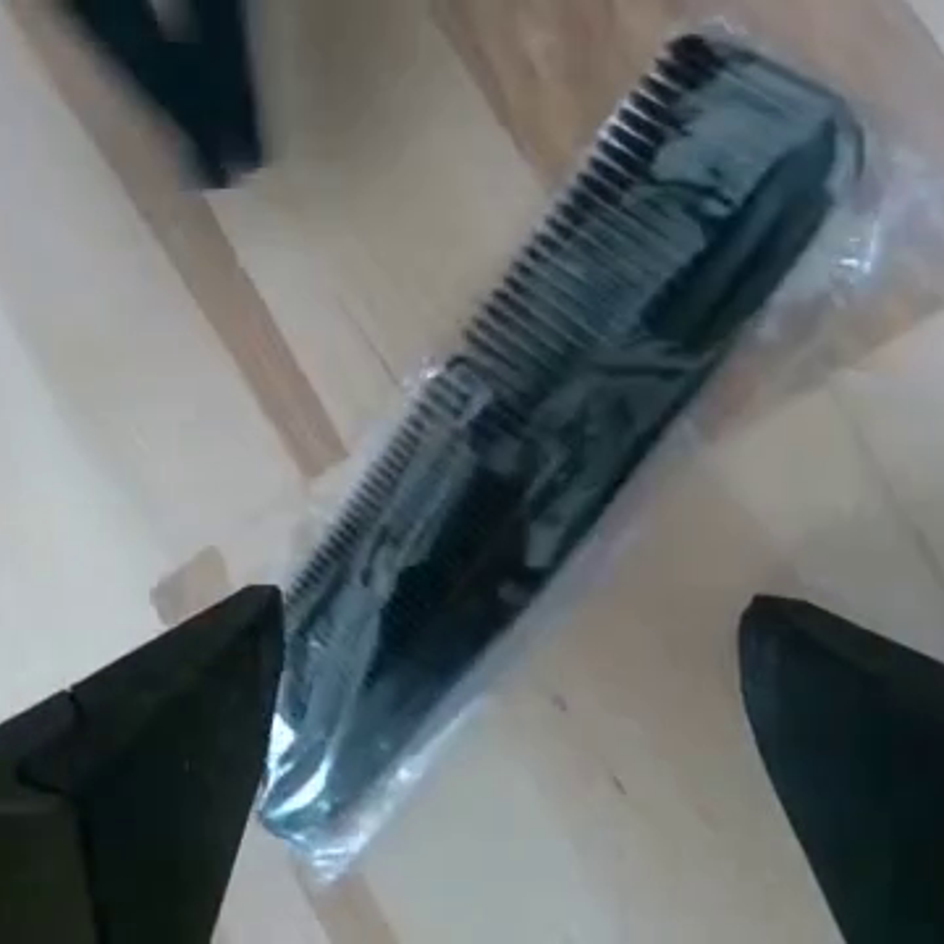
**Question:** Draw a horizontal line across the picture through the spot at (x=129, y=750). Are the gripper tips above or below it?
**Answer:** In the picture, the gripper tips are above the spot at (x=129, y=750).

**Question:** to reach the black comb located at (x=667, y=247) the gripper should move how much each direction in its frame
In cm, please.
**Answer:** The black comb located at (x=667, y=247) is 1.9 cm right, 4.5 cm up and 1.6 cm forward.

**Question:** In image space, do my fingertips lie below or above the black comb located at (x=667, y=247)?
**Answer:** The fingertips appear below the black comb located at (x=667, y=247) in the 2D image.

